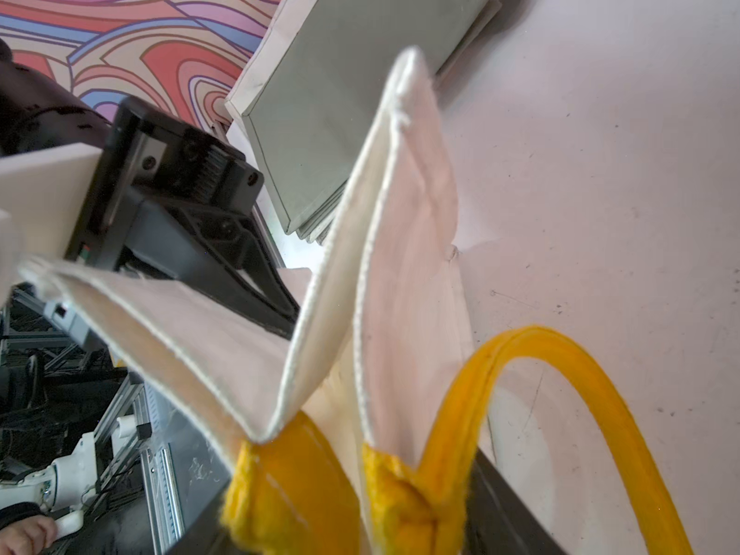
Question: Quick one: depth of the spot at (x=220, y=118)?
Answer: 63.5 cm

Question: nearer the camera? the spot at (x=493, y=38) or the spot at (x=30, y=80)
Answer: The spot at (x=30, y=80)

Question: Which of the spot at (x=495, y=34) and the spot at (x=245, y=463) is at the greater distance from the camera?
Answer: The spot at (x=495, y=34)

Question: please estimate depth for the spot at (x=149, y=215)
Answer: 12.1 cm

Question: How far is the spot at (x=525, y=63) from where the picture was taken?
Answer: 28.2 cm

Question: How far would I have to move to get from the spot at (x=30, y=80) to the spot at (x=245, y=463) in a straight line?
Answer: 21.4 cm

